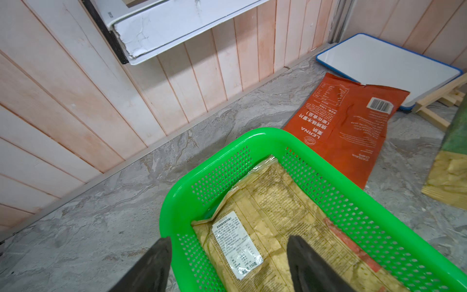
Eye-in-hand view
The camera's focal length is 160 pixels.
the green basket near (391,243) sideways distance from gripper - right: 21 centimeters
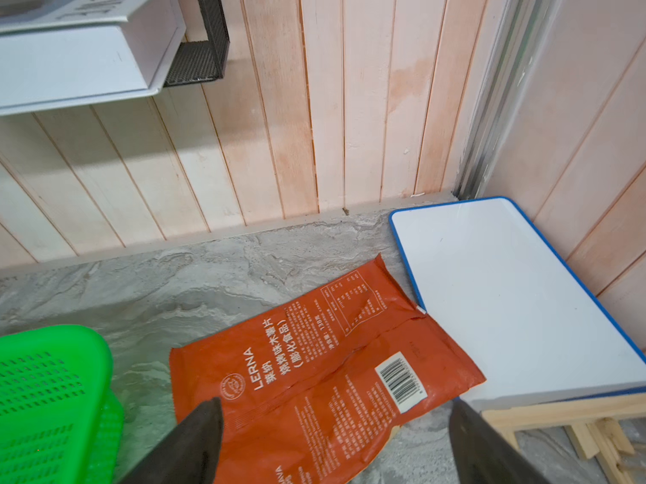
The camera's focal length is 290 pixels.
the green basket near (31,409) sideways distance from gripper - left: 30 centimeters
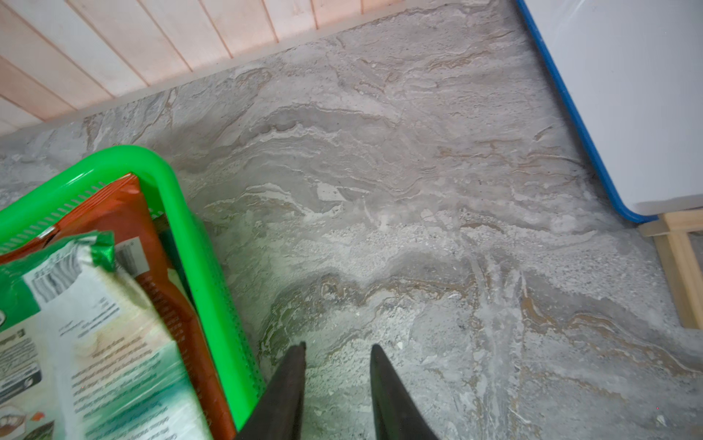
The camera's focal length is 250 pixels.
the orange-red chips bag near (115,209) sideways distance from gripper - left: 20 centimeters
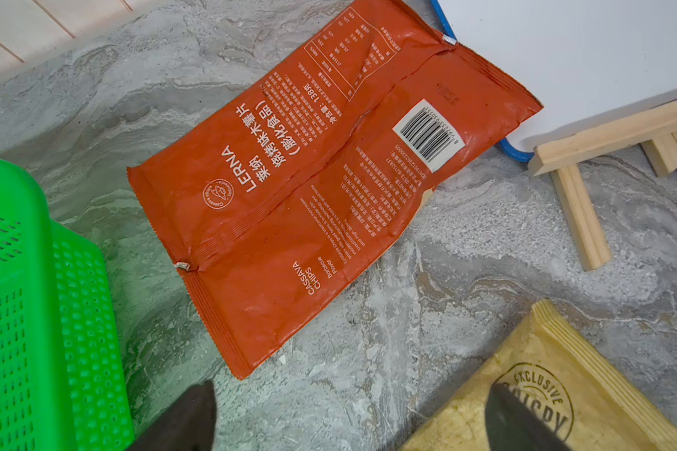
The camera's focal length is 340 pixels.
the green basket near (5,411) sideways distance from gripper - left: 27 centimeters
